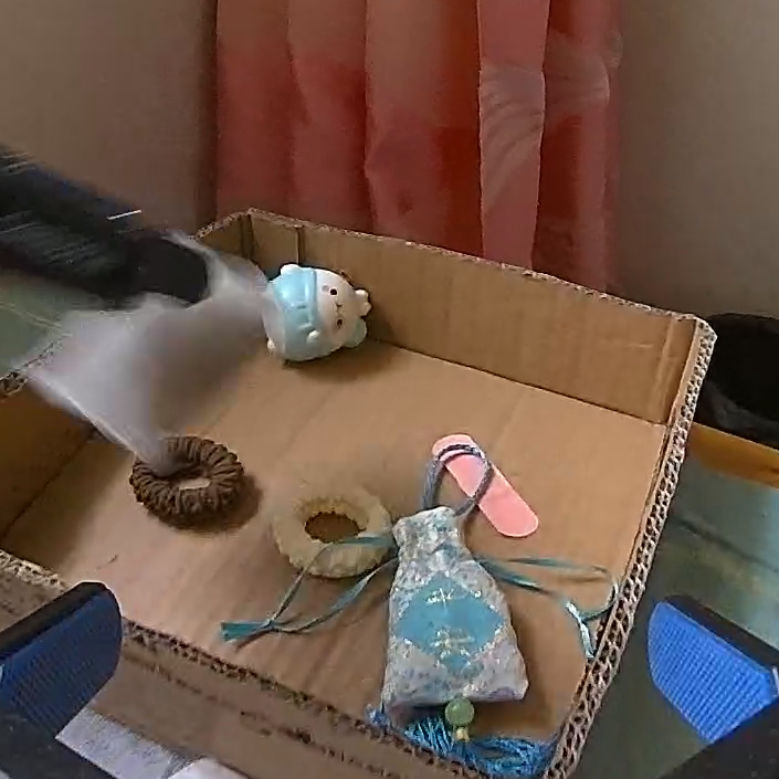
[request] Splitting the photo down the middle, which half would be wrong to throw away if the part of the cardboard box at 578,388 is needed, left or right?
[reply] right
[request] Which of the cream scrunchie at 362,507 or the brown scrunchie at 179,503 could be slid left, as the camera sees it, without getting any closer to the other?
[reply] the brown scrunchie
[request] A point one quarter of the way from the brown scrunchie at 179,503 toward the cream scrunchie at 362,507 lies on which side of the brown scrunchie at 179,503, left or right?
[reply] right
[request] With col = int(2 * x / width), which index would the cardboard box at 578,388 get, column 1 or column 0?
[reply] column 1
